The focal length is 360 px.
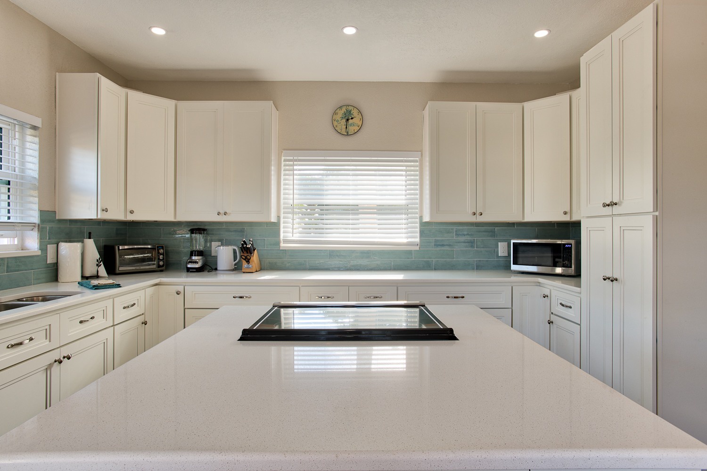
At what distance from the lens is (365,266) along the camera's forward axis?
3.36m

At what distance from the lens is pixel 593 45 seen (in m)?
2.72

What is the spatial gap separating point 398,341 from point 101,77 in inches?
109

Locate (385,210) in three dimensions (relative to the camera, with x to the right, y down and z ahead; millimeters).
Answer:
(296, -234, 3381)

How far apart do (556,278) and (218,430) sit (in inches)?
110

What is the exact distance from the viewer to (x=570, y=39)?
2.63m

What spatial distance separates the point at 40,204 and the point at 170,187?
844mm

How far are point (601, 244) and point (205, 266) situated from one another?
3.01 m

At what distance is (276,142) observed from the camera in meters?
3.29

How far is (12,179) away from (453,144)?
3081 mm

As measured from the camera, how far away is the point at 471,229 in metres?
3.39

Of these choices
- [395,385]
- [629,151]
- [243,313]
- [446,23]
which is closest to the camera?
[395,385]

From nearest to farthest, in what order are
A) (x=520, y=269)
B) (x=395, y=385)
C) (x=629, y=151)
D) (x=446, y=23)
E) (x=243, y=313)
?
(x=395, y=385), (x=243, y=313), (x=629, y=151), (x=446, y=23), (x=520, y=269)

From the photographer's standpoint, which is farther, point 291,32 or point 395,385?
point 291,32

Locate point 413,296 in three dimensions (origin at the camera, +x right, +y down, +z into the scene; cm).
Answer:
(46, 47, 279)

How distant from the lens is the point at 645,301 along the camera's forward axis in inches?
70.4

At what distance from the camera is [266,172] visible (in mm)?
3031

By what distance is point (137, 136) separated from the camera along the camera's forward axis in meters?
2.83

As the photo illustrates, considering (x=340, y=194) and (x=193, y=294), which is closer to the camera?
(x=193, y=294)

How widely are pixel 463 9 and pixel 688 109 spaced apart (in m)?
1.33

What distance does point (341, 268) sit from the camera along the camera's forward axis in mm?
3363

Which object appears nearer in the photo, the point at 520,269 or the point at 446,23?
the point at 446,23

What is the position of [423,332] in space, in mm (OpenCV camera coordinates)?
(228, 315, 1177)
